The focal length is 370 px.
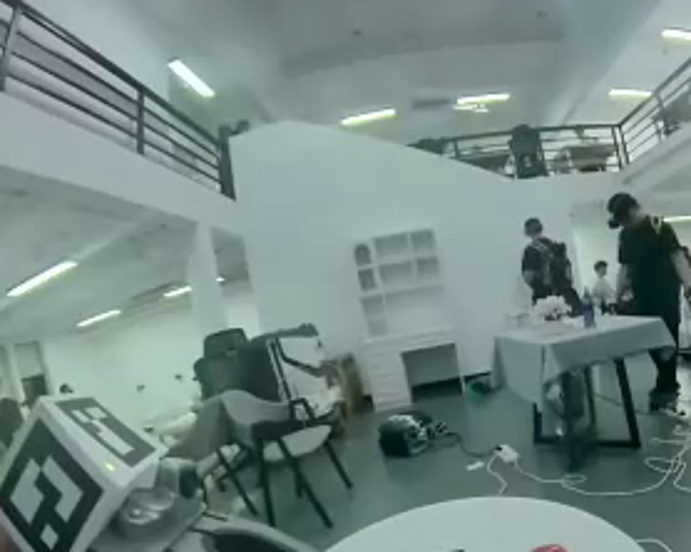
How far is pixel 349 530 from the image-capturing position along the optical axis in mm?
1719

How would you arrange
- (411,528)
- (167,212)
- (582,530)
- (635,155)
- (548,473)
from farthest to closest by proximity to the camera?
(635,155) → (167,212) → (548,473) → (411,528) → (582,530)

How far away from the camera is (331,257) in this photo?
4874 mm

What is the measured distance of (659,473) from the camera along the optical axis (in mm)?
1272

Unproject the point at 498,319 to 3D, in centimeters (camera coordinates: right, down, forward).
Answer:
(190.0, 50.8, 444.0)

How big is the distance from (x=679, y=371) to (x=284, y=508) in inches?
147.78

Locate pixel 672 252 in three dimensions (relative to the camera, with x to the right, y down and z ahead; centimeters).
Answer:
(231.1, -30.0, 209.4)

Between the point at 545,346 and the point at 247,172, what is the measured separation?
466.4 centimetres

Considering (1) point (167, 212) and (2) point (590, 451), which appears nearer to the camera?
(2) point (590, 451)

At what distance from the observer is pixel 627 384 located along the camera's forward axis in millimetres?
1627

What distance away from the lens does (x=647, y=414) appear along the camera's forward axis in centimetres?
199.5

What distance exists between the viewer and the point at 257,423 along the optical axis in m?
1.929

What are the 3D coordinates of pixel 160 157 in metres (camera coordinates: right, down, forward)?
(-2.125, -1.369, 4.400)

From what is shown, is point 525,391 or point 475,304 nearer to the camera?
point 525,391

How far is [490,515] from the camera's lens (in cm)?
49.8

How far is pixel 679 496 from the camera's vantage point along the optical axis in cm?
105.0

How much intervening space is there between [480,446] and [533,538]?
2.215 meters

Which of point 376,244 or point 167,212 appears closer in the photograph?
point 167,212

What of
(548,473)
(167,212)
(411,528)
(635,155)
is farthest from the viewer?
(635,155)

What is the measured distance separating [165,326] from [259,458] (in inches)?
239.80

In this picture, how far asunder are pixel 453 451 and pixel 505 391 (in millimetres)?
1519

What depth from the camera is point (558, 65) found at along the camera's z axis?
7.050 meters

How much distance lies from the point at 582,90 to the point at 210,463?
9.966m
